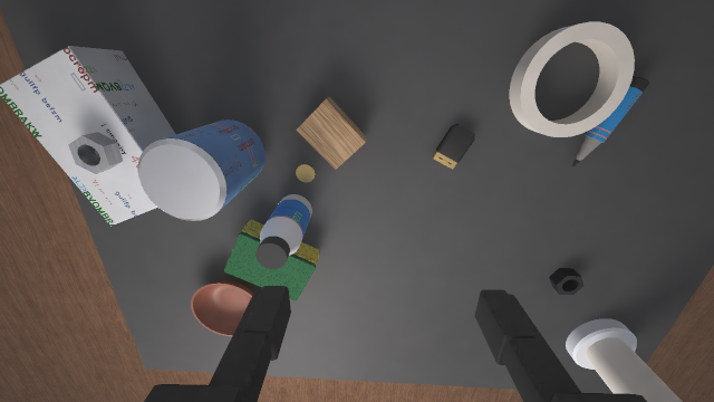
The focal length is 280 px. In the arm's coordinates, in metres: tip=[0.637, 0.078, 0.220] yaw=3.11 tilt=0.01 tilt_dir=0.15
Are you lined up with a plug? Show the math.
Plug: at (453, 145)
Spot straight below the gripper: (371, 152)
Error right in the picture ≈ 0.091 m
Error up in the picture ≈ 0.011 m
Picture right, in the arm's axes = (cos(yaw), sin(yaw)) = (cos(3.11), sin(3.11)) = (-1.000, 0.032)
Picture up, in the arm's axes = (-sin(yaw), cos(yaw)) = (-0.032, -1.000)
Move = error right × picture right + error up × picture up = 0.091 × (-1.000, 0.032) + 0.011 × (-0.032, -1.000) = (-0.091, -0.008) m
Goal = tip + move = (0.637, 0.078) + (-0.091, -0.008) = (0.546, 0.070) m
Length of the move = √((-0.091)² + (-0.008)²) = 0.091 m
Lined up (within 0.02 m)? 0.091 ≥ 0.02, so no
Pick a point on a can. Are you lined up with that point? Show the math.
Can: at (201, 169)
Spot straight below the gripper: (371, 152)
Error right in the picture ≈ -0.140 m
Error up in the picture ≈ 0.011 m (measured parallel to the ground, though from here the point appears below the landing spot)
Picture right, in the arm's axes = (cos(yaw), sin(yaw)) = (cos(3.11), sin(3.11)) = (-1.000, 0.032)
Picture up, in the arm's axes = (-sin(yaw), cos(yaw)) = (-0.032, -1.000)
Move = error right × picture right + error up × picture up = -0.140 × (-1.000, 0.032) + 0.011 × (-0.032, -1.000) = (0.140, -0.015) m
Goal = tip + move = (0.637, 0.078) + (0.140, -0.015) = (0.777, 0.063) m
Length of the move = √(0.140² + (-0.015)²) = 0.141 m
Lined up (within 0.02 m)? 0.141 ≥ 0.02, so no
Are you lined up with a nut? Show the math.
Nut: at (89, 155)
Spot straight below the gripper: (371, 152)
Error right in the picture ≈ -0.274 m
Error up in the picture ≈ 0.007 m
Picture right, in the arm's axes = (cos(yaw), sin(yaw)) = (cos(3.11), sin(3.11)) = (-1.000, 0.032)
Picture up, in the arm's axes = (-sin(yaw), cos(yaw)) = (-0.032, -1.000)
Move = error right × picture right + error up × picture up = -0.274 × (-1.000, 0.032) + 0.007 × (-0.032, -1.000) = (0.274, -0.016) m
Goal = tip + move = (0.637, 0.078) + (0.274, -0.016) = (0.911, 0.062) m
Length of the move = √(0.274² + (-0.016)²) = 0.274 m
Lined up (within 0.02 m)? 0.274 ≥ 0.02, so no
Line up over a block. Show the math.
Block: at (331, 133)
Spot straight below the gripper: (371, 152)
Error right in the picture ≈ -0.043 m
Error up in the picture ≈ 0.027 m
Picture right, in the arm's axes = (cos(yaw), sin(yaw)) = (cos(3.11), sin(3.11)) = (-1.000, 0.032)
Picture up, in the arm's axes = (-sin(yaw), cos(yaw)) = (-0.032, -1.000)
Move = error right × picture right + error up × picture up = -0.043 × (-1.000, 0.032) + 0.027 × (-0.032, -1.000) = (0.042, -0.028) m
Goal = tip + move = (0.637, 0.078) + (0.042, -0.028) = (0.679, 0.050) m
Length of the move = √(0.042² + (-0.028)²) = 0.050 m
Lined up already (within 0.02 m)? 0.050 ≥ 0.02, so no
